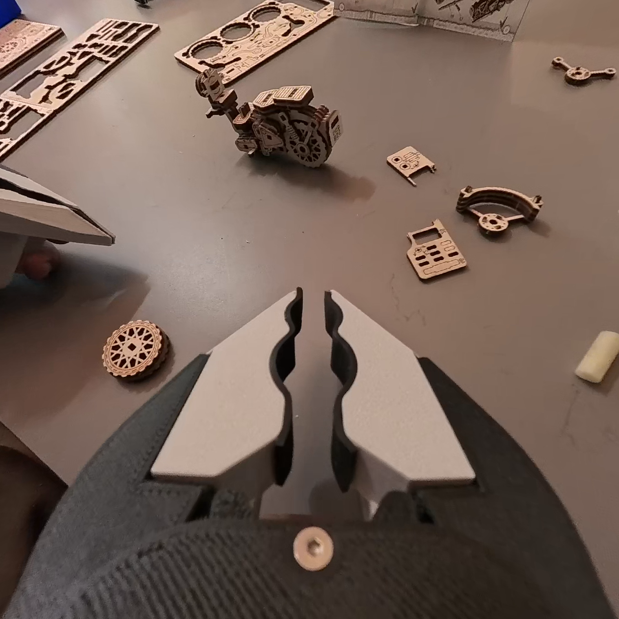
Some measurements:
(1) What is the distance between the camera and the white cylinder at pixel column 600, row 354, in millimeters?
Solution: Maybe 148 millimeters.
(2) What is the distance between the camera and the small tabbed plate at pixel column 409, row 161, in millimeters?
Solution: Maybe 233 millimeters.
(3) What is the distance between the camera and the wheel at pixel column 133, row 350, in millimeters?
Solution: Maybe 183 millimeters.
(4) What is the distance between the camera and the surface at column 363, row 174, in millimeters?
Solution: Maybe 238 millimeters.
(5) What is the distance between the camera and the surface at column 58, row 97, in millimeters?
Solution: Maybe 344 millimeters.
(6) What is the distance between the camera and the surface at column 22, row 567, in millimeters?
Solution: Maybe 147 millimeters.
